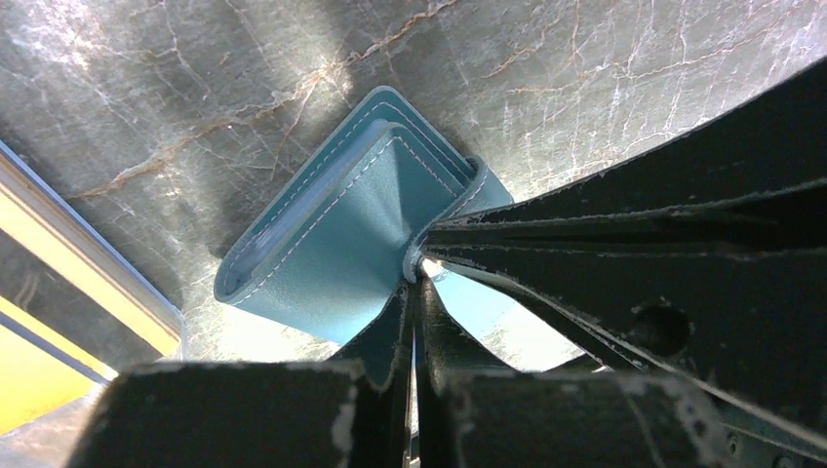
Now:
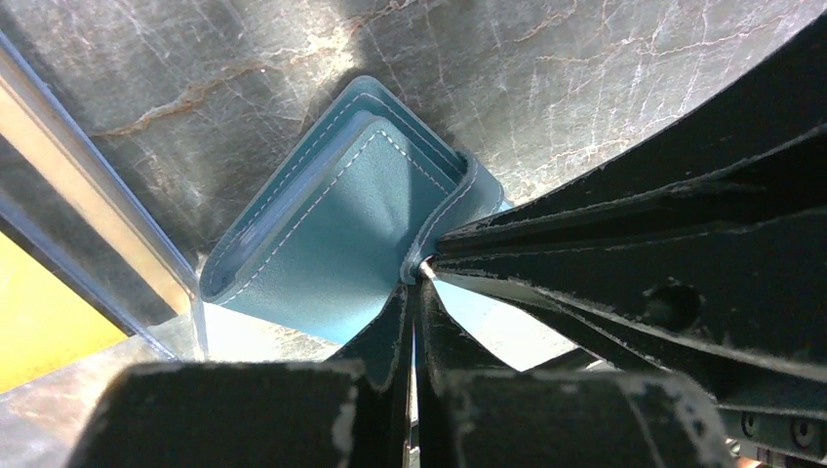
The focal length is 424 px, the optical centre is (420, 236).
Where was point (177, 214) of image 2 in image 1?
[159, 260]
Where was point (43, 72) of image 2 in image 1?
[18, 146]
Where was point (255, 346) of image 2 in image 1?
hidden
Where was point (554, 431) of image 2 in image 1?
on the gripper
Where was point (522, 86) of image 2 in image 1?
[494, 118]
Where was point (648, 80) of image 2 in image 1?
[627, 102]
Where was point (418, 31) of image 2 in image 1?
[382, 77]
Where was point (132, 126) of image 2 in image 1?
[107, 186]
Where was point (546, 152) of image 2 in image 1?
[526, 178]
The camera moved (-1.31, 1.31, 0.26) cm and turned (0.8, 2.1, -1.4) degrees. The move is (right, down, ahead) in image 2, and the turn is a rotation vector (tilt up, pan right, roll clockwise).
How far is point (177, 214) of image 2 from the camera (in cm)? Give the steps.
Same point in image 1: (159, 260)
Lens distortion: small
Without the rotation = (159, 260) rotated by (-0.8, -2.1, 1.4) degrees = (136, 260)
Disparity in y = 260 − 214 = 46 px
Pixels from centre = 260 − 236 = 24 px
Depth = (focal length × move down − pixels from centre × move ahead) ÷ disparity = (424 × 1.31 − 24 × 0.26) ÷ 46 = (555.44 − 6.24) ÷ 46 = 549.2 ÷ 46 = 11.9 cm
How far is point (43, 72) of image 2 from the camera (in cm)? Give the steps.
Same point in image 1: (18, 146)
Lens distortion: small
Without the rotation = (18, 146) rotated by (-0.8, -2.1, 1.4) degrees = (-9, 139)
Disparity in y = 139 − 72 = 67 px
Pixels from centre = 139 − 236 = -97 px
Depth = (focal length × move down − pixels from centre × move ahead) ÷ disparity = (424 × 1.31 − (-97) × 0.26) ÷ 67 = (555.44 − (-25.22)) ÷ 67 = 580.66 ÷ 67 = 8.7 cm
